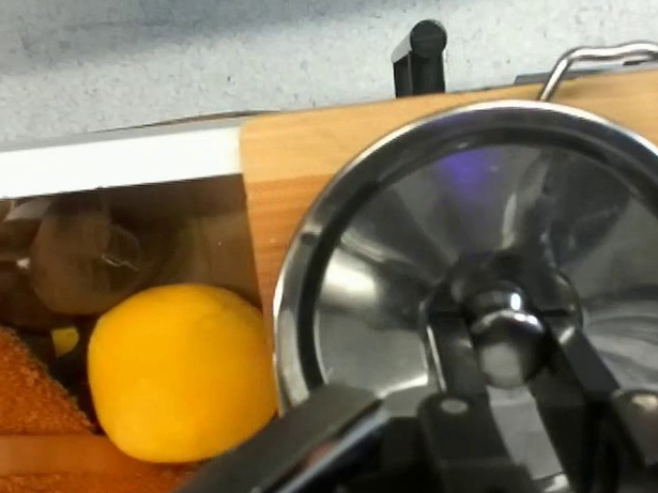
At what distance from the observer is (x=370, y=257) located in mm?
172

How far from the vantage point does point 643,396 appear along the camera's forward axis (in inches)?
5.07

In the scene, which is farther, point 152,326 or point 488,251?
point 152,326

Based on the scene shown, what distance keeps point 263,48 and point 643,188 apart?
2.320ft

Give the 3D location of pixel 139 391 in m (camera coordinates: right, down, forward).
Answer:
(-0.060, 0.046, 0.252)

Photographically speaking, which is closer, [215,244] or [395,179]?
[395,179]

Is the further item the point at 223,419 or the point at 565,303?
the point at 223,419

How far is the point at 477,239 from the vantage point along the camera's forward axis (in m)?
0.17

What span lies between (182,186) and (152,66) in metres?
0.60

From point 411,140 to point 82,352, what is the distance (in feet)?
0.57

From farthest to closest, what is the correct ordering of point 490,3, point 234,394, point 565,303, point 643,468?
point 490,3, point 234,394, point 565,303, point 643,468

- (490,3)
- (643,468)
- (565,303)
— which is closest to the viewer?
(643,468)

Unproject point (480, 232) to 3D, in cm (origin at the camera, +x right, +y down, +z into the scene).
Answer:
(3.3, -0.3, 16.7)

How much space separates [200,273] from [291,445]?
182 millimetres

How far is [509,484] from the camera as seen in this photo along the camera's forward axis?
0.328 feet

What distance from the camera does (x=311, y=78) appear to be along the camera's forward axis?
2.727 feet

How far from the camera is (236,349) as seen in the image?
0.26m

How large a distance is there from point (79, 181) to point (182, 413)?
0.264ft

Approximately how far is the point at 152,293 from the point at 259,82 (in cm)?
59.8

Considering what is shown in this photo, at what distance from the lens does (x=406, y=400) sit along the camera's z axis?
0.581 ft

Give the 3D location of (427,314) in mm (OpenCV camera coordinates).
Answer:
(21, 15, 167)

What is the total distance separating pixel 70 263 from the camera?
10.40 inches

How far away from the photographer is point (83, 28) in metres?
0.84
